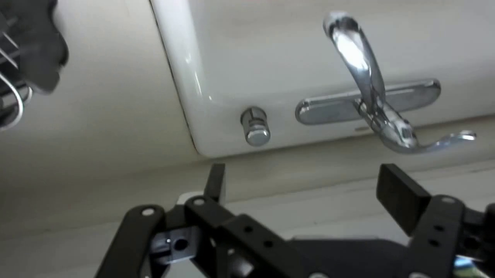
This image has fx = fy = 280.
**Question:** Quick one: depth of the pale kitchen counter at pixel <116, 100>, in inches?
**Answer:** 17.2

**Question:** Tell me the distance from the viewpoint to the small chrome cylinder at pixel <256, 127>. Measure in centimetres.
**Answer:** 44.3

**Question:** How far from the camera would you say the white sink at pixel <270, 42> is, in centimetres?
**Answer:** 40.9

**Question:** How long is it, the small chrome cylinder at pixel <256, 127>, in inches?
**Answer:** 2.7

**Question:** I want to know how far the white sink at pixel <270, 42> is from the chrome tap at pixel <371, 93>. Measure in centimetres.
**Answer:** 15.7

